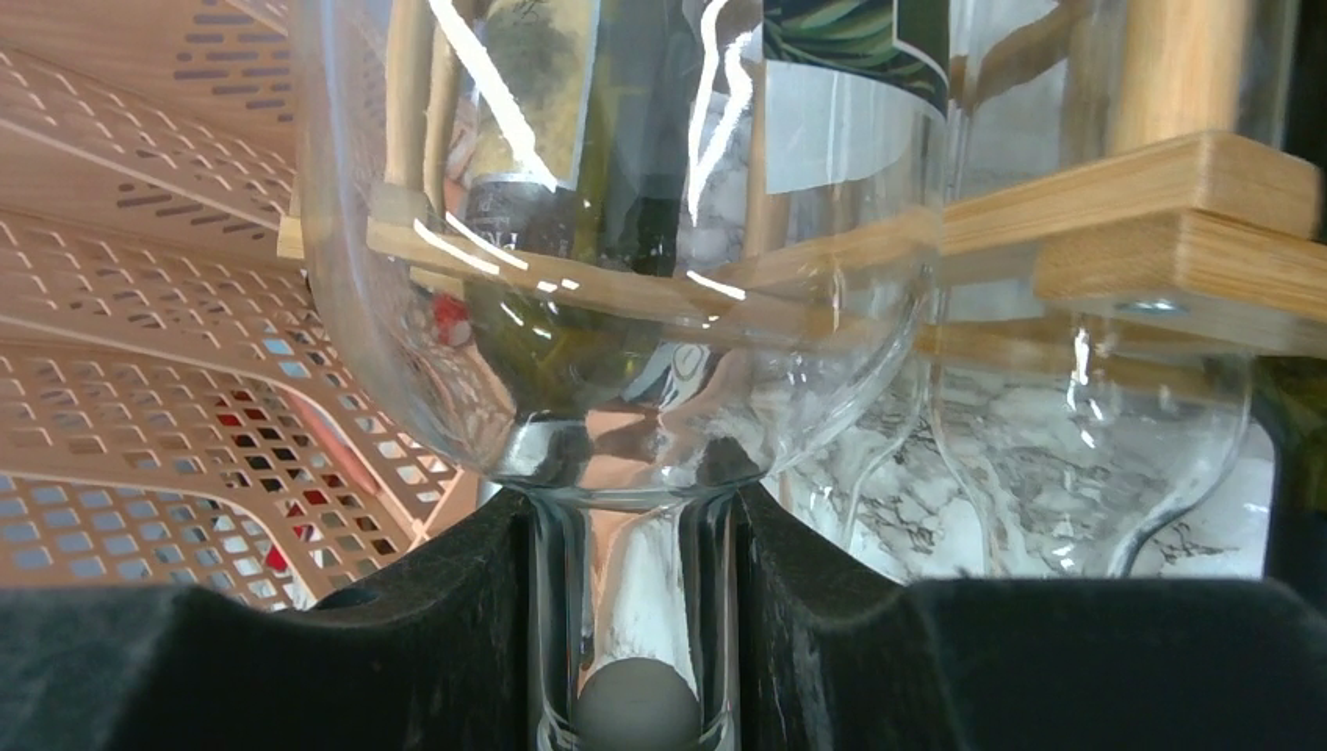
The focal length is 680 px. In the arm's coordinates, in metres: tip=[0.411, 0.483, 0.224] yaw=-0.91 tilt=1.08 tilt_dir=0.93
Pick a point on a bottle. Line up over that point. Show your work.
Bottle: pixel (596, 58)
Going straight down, the gripper lands at: (643, 465)
Error right in the picture: about 0.033 m (as if seen from straight overhead; perspective puts the point's pixel left of the landing spot)
Error up in the picture: about 0.044 m
Picture right, in the arm's axes = (cos(yaw), sin(yaw)) = (cos(-0.91), sin(-0.91)) = (0.614, -0.790)
Picture up, in the arm's axes = (-sin(yaw), cos(yaw)) = (0.790, 0.614)
Move = error right * picture right + error up * picture up = 0.033 * (0.614, -0.790) + 0.044 * (0.790, 0.614) = (0.055, 0.001) m
New position = tip + move = (0.411, 0.483) + (0.055, 0.001) = (0.466, 0.484) m
Length of the move = sqrt(0.055^2 + 0.001^2) = 0.055 m
Lined up before moving (within 0.02 m)? 0.055 >= 0.02, so no
